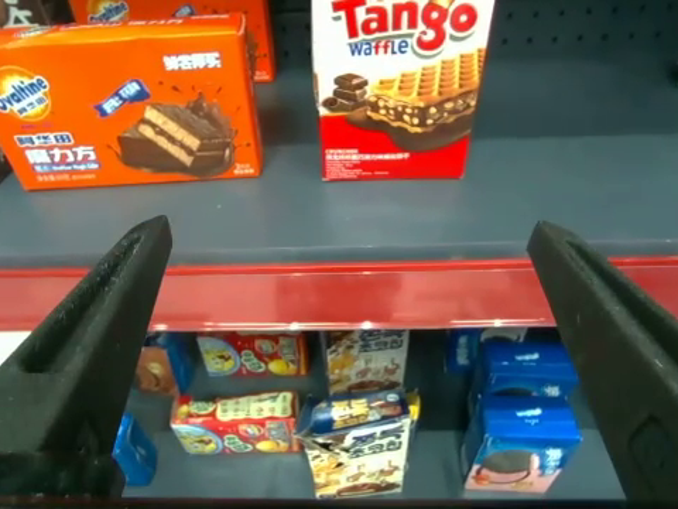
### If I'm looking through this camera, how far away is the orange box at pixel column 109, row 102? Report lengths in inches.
11.3 in

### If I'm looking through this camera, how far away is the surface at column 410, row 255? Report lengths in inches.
10.7 in

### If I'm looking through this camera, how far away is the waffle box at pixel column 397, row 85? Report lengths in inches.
11.0 in

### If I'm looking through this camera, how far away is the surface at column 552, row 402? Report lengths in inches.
20.2 in

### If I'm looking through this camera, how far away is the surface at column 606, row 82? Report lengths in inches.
17.3 in

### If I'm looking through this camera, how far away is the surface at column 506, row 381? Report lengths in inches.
20.8 in

